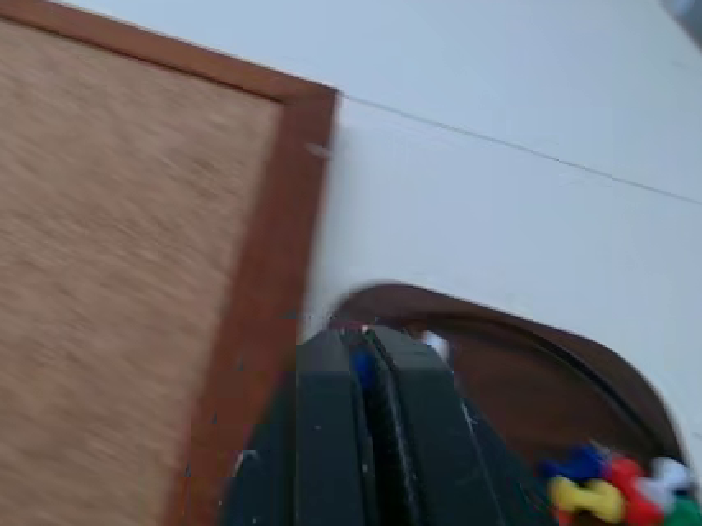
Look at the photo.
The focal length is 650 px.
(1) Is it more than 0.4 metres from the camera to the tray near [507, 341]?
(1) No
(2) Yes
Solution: (1)
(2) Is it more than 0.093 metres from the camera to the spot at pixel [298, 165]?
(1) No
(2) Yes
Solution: (2)
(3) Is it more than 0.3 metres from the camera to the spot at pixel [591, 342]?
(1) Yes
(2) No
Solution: (2)
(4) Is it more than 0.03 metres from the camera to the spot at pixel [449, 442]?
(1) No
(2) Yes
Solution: (2)
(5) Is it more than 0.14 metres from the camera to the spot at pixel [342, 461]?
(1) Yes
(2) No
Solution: (2)
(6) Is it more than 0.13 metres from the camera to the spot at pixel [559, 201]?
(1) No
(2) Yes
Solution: (2)
